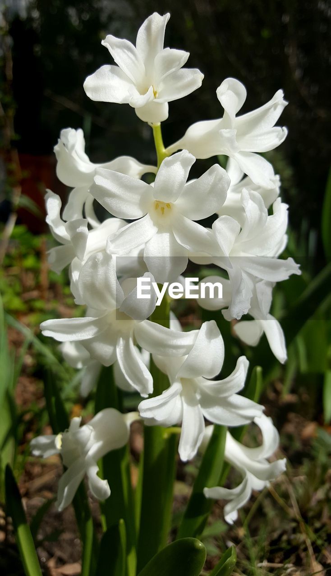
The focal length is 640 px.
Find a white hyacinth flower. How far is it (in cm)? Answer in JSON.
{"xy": [117, 324], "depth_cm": 17.4}
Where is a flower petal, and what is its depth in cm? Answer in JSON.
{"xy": [190, 425], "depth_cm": 17.2}
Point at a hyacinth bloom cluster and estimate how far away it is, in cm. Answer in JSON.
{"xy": [163, 258], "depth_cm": 16.3}
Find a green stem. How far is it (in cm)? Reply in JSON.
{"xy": [156, 471], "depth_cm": 19.4}
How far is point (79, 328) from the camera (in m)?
0.169
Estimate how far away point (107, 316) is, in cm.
17.4
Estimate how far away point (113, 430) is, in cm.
19.1
